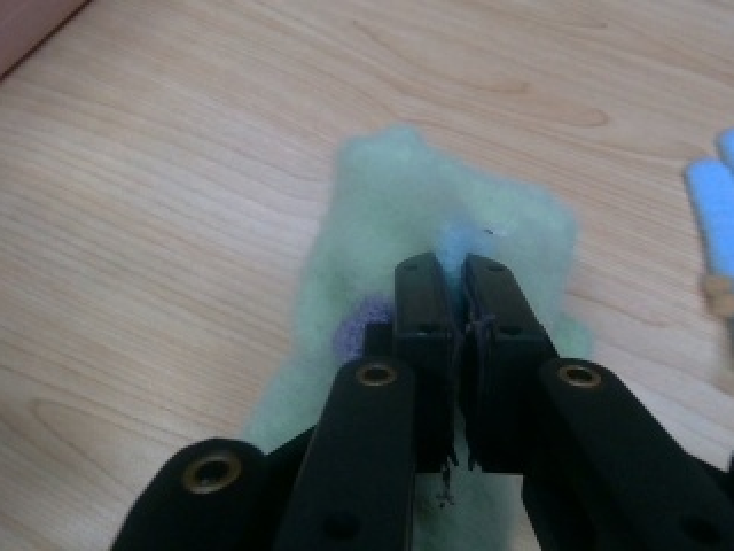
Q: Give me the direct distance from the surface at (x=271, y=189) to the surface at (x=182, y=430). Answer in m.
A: That's roughly 0.105 metres.
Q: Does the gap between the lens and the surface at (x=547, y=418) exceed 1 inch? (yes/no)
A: Yes
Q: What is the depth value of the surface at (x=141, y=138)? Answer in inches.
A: That's 9.2 inches.
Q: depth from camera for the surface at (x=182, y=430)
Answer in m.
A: Roughly 0.184 metres from the viewpoint.
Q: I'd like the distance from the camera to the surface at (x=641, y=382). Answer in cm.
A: 18.7 centimetres or so.
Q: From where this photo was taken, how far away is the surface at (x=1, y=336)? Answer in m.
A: Roughly 0.199 metres from the viewpoint.
